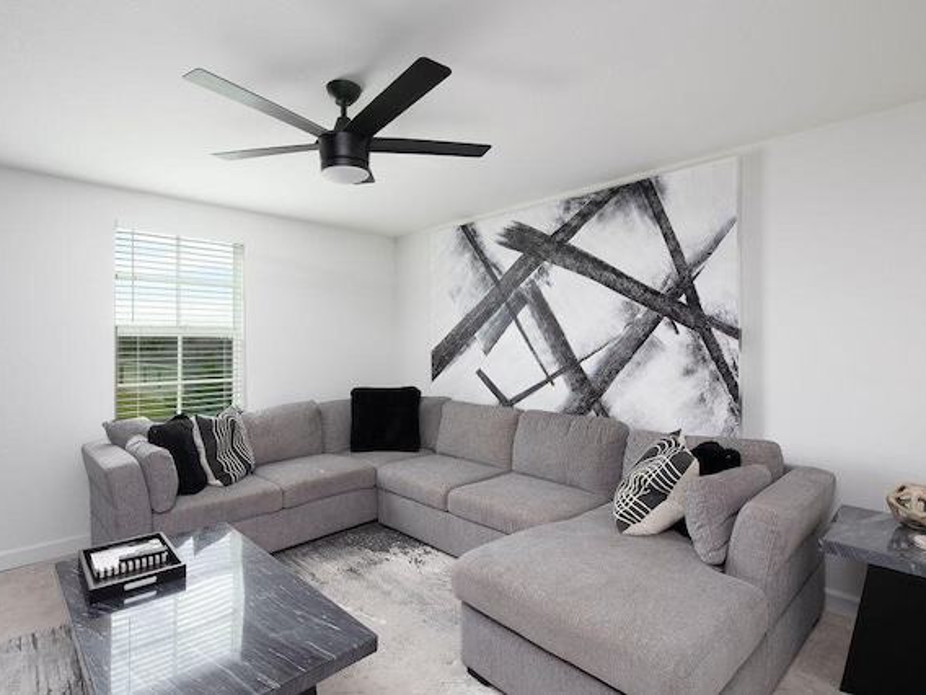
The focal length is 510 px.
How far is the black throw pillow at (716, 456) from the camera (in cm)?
240.0
